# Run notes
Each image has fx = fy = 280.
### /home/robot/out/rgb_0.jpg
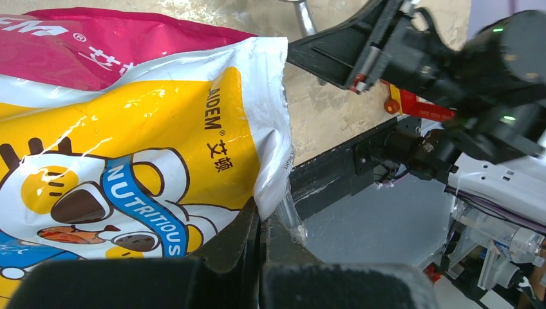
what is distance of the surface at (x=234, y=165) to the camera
About 143 millimetres
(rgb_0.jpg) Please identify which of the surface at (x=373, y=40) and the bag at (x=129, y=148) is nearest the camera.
The bag at (x=129, y=148)
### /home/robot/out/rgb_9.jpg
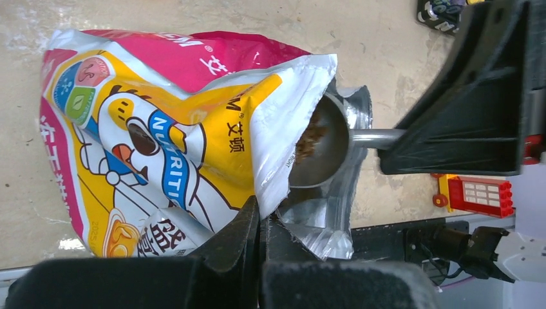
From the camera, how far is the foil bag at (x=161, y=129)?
About 160 millimetres
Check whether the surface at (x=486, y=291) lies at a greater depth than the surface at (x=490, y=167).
Yep
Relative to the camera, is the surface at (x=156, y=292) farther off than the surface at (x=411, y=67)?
Nope
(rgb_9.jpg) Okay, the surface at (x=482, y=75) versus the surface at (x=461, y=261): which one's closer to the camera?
The surface at (x=482, y=75)
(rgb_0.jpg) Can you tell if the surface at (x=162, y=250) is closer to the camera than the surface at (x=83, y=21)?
Yep
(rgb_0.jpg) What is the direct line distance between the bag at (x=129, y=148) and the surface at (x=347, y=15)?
About 394 millimetres
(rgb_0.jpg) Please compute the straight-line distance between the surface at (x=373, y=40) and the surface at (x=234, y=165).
About 202 millimetres
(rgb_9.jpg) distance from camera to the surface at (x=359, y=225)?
About 517 millimetres
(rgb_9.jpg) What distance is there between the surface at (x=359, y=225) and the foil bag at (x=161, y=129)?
About 444 millimetres
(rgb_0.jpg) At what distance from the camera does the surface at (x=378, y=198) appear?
About 627 millimetres
